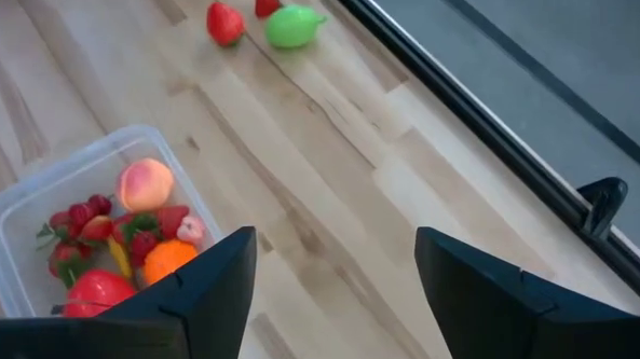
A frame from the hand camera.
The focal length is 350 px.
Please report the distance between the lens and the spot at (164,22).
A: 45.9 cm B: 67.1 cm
A: 45.9 cm
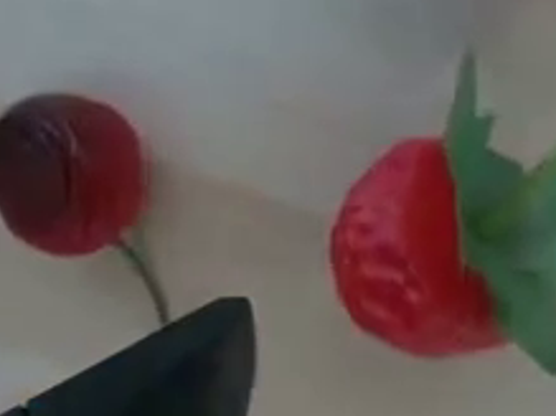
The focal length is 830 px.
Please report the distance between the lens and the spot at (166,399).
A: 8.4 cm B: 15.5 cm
A: 8.4 cm
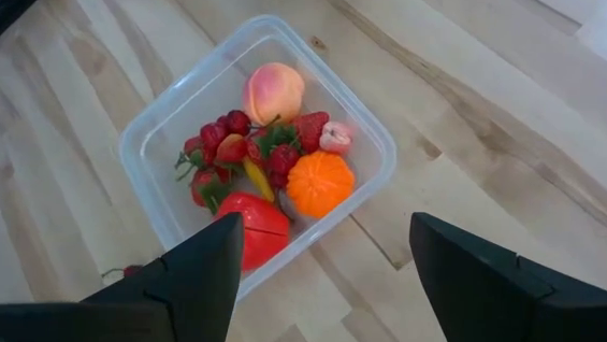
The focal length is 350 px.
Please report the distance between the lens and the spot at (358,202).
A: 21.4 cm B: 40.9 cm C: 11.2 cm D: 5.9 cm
A: 21.4 cm
